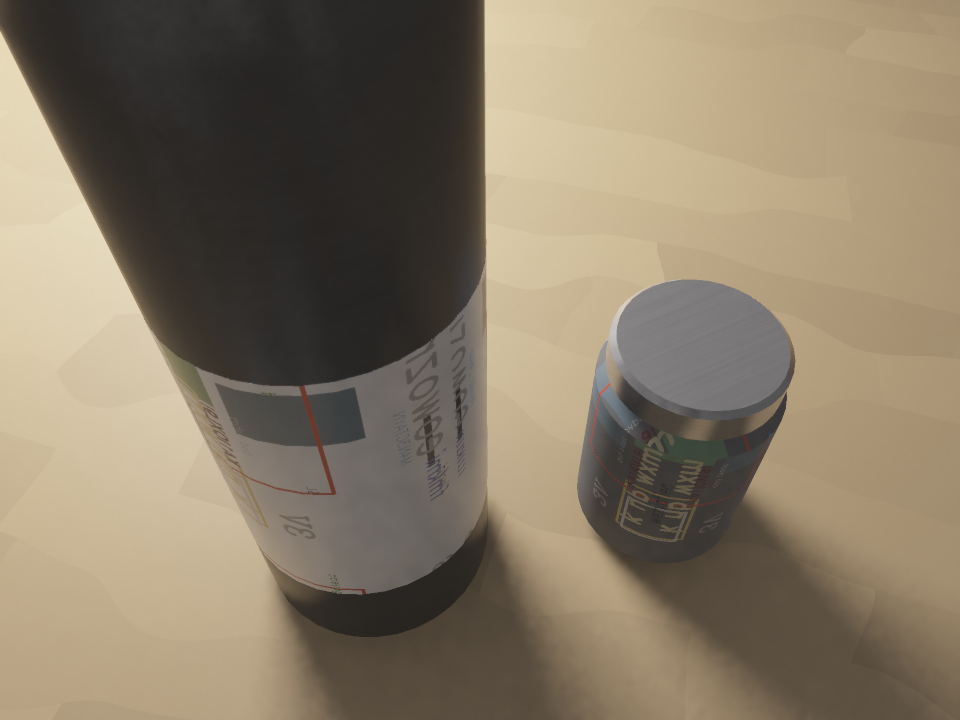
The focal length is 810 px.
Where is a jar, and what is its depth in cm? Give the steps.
Position in the image: (681, 417)
Endpoints: (593, 386), (763, 455)
Apparent span = √((763 - 593)² + (455 - 386)²) = 183 px
Physical span ≈ 5.8 cm
Depth = focal length · physical span / apparent span = 810 · 5.8 / 183 = 25.7 cm
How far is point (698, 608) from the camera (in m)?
0.30
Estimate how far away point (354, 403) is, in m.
0.19
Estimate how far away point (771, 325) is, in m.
0.26
